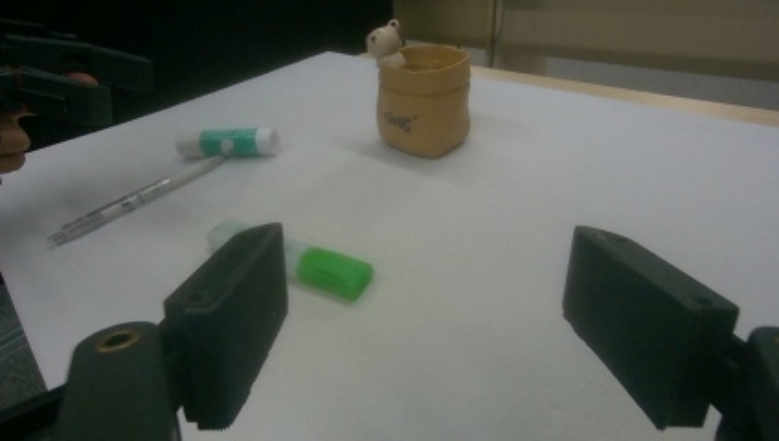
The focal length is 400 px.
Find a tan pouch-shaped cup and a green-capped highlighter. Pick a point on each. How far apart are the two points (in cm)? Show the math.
Tan pouch-shaped cup: at (423, 116), depth: about 32.7 cm
Green-capped highlighter: at (322, 269), depth: about 23.2 cm
Offset in the image plane: about 13.2 cm
Depth offset = 32.7 - 23.2 = 9.5 cm
Distance = sqrt(offset in the image plane^2 + depth offset^2) = sqrt(13.2^2 + 9.5^2) = 16.3 cm
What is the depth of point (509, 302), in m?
0.220
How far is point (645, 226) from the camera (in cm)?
26.0
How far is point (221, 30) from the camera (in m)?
0.867
